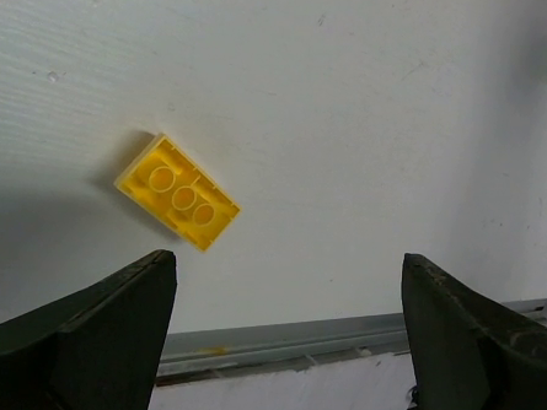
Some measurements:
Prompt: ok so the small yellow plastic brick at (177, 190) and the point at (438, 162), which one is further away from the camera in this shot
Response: The point at (438, 162).

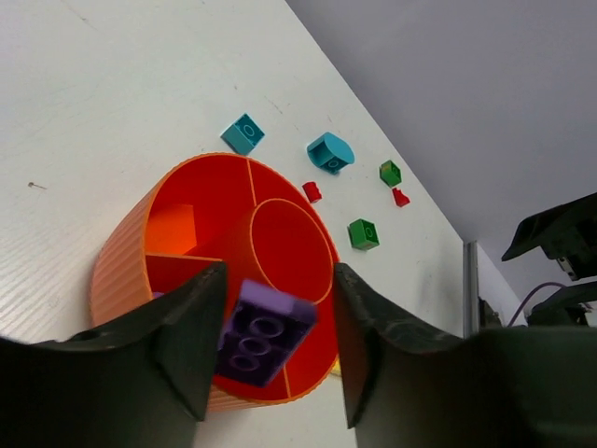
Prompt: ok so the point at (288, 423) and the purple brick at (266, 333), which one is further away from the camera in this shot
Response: The point at (288, 423).

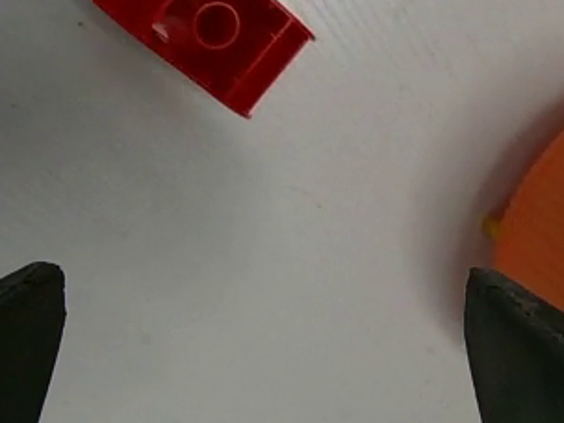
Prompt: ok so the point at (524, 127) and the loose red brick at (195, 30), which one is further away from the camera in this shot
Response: The point at (524, 127).

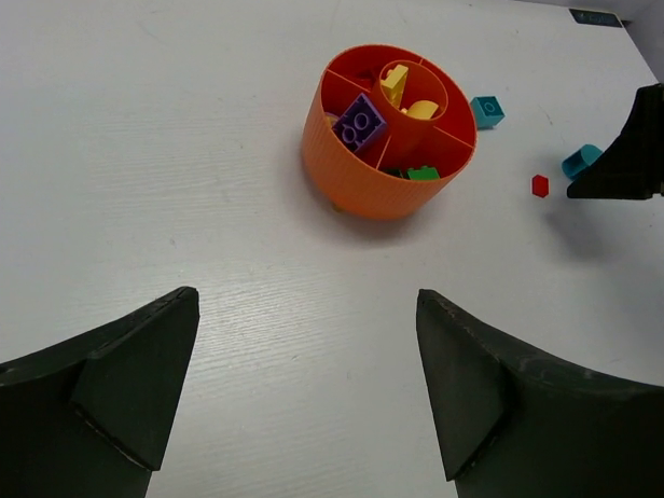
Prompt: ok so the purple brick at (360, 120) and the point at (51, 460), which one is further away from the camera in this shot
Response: The purple brick at (360, 120).

